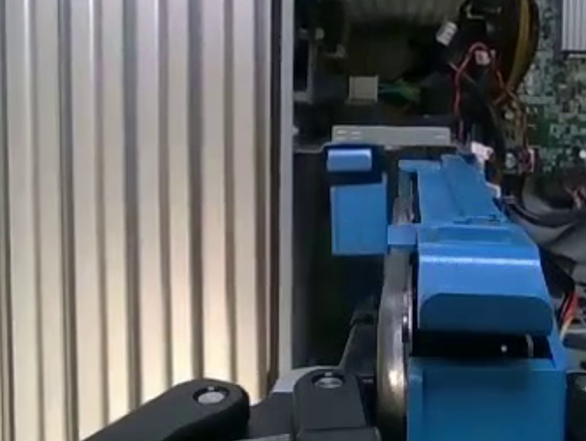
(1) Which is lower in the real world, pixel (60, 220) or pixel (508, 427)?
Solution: Pixel (60, 220).
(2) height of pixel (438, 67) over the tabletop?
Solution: 18 millimeters.
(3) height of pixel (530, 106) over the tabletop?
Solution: 18 millimeters.
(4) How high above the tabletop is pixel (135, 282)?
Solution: 0 millimeters.
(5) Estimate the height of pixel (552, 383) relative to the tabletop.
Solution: 314 millimeters.
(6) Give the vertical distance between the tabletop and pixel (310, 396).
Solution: 311 millimeters.
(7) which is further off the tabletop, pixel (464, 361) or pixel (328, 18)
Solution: Pixel (464, 361).
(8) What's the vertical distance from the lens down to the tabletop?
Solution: 413 millimeters.
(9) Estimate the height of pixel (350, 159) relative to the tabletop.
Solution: 158 millimeters.
